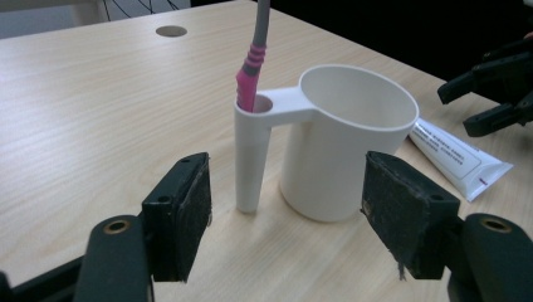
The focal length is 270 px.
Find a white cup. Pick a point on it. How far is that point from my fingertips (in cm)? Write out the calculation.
Where the fingertips would meet: at (291, 166), depth ≈ 11.2 cm
White cup: at (347, 140), depth ≈ 15.3 cm
Ahead = object depth - fingertip depth = 15.3 - 11.2 = 4.1 cm
Right of the fingertips ≈ 3.6 cm
Down from the fingertips ≈ -1.2 cm
Straight-line distance = sqrt(ahead^2 + right^2 + down^2) = sqrt(4.1^2 + 3.6^2 + (-1.2)^2) = 5.6 cm
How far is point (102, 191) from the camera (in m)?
0.21
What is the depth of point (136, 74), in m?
0.34
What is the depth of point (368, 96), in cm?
20.1
